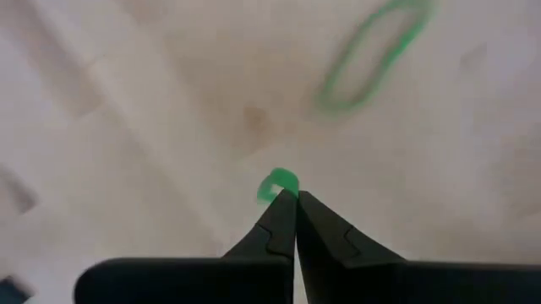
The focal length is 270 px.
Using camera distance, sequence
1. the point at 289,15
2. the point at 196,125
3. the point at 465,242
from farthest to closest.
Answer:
the point at 465,242 > the point at 196,125 > the point at 289,15

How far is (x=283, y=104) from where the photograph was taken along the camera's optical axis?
16.6 cm

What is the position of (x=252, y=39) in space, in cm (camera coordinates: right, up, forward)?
(-1.1, 6.4, 15.4)

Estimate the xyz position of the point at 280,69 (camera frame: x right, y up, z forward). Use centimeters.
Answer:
(0.4, 4.8, 15.9)

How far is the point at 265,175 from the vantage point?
0.181m

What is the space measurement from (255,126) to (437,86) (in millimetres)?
110

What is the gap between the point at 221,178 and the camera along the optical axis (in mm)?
183

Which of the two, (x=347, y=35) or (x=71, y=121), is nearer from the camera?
(x=347, y=35)

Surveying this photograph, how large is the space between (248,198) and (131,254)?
10.2cm

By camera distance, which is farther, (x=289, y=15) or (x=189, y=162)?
(x=189, y=162)

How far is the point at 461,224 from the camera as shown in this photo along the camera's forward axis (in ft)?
0.618

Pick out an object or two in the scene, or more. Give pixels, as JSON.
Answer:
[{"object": "green rubber band", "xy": [279, 183]}]

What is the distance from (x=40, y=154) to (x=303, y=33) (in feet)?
0.615

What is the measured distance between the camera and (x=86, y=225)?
0.651 ft

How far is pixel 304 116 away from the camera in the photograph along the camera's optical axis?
0.551 ft

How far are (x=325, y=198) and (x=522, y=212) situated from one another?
0.134 meters

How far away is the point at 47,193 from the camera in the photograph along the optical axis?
7.51 inches

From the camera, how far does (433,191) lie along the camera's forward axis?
0.594 feet
